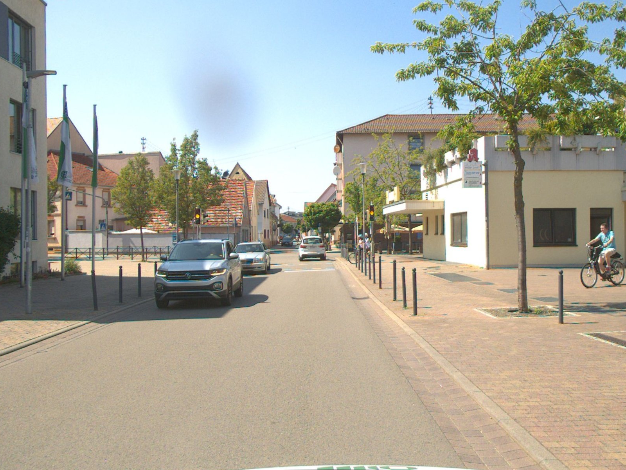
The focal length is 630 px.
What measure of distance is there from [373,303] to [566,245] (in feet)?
45.4

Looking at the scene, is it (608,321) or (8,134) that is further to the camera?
(8,134)

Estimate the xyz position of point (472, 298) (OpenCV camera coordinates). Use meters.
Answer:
(3.99, 1.52, 15.66)

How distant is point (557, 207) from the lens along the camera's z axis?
86.6ft

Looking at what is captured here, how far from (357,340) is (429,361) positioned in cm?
192

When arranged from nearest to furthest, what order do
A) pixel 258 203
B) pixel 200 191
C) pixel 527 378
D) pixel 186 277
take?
pixel 527 378 → pixel 186 277 → pixel 200 191 → pixel 258 203

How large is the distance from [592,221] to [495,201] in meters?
5.04

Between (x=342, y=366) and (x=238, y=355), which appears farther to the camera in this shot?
(x=238, y=355)

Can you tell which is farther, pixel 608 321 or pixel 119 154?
pixel 119 154

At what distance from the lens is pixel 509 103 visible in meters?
13.0

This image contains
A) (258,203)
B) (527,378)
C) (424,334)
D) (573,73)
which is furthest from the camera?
(258,203)

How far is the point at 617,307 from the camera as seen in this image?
1290cm

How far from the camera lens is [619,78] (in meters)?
11.5

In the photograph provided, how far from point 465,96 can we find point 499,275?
1167 cm

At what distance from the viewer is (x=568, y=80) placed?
11204mm

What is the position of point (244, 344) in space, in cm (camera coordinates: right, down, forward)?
(-102, 155, 948)

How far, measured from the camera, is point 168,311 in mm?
14626

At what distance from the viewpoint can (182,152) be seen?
129 ft

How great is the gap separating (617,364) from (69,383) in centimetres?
627

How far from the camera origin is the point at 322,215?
212ft

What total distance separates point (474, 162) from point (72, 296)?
57.4ft

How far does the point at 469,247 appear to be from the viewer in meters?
28.7

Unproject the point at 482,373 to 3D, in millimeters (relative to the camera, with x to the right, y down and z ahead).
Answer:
(1942, 1505, 7168)
